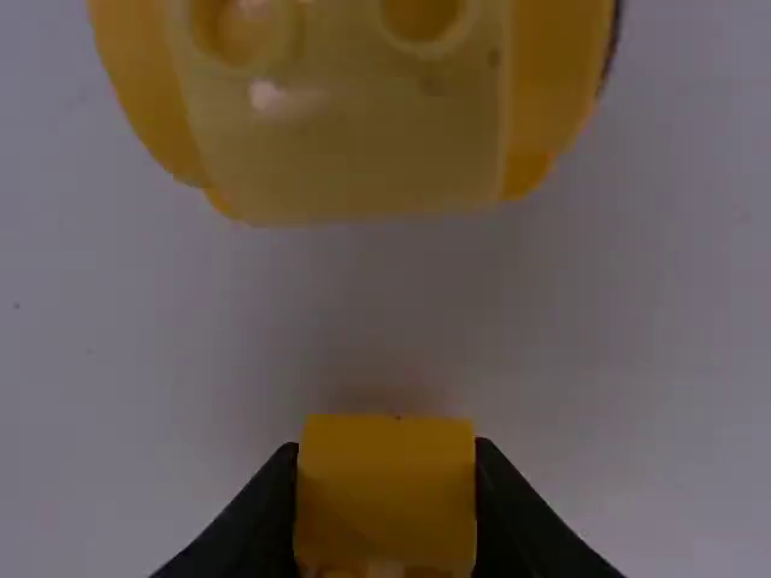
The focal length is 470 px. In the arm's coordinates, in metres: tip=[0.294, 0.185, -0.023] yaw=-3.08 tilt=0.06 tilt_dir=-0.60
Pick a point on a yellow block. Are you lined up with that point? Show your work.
Yellow block: at (386, 499)
Where the gripper would land: (390, 467)
Error right in the picture ≈ 0.000 m
Error up in the picture ≈ 0.007 m (as if seen from straight overhead; perspective puts the point's pixel below the landing spot)
Picture right, in the arm's axes = (cos(yaw), sin(yaw)) = (cos(-3.08), sin(-3.08)) = (-0.998, -0.062)
Picture up, in the arm's axes = (-sin(yaw), cos(yaw)) = (0.062, -0.998)
Move = error right × picture right + error up × picture up = 0.000 × (-0.998, -0.062) + 0.007 × (0.062, -0.998) = (0.000, -0.007) m
Target = tip + move = (0.294, 0.185) + (0.000, -0.007) = (0.294, 0.178) m
Length of the move = √(0.000² + (-0.007)²) = 0.007 m
Lined up (within 0.02 m)? 0.007 < 0.02, so yes
